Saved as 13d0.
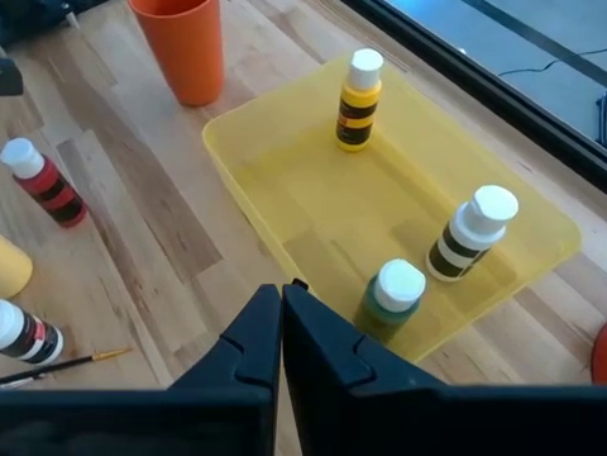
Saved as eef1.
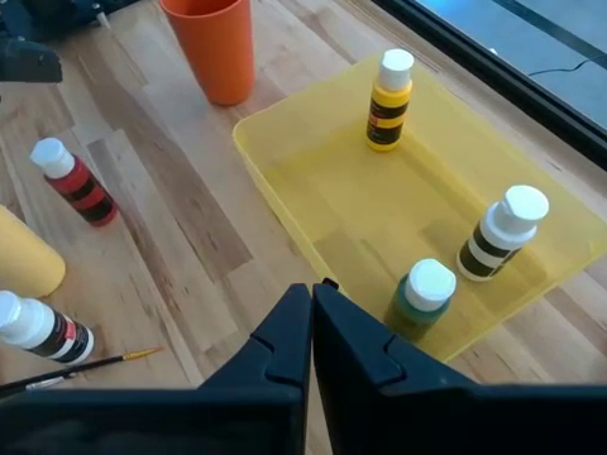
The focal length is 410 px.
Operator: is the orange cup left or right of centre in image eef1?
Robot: left
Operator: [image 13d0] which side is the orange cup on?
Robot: left
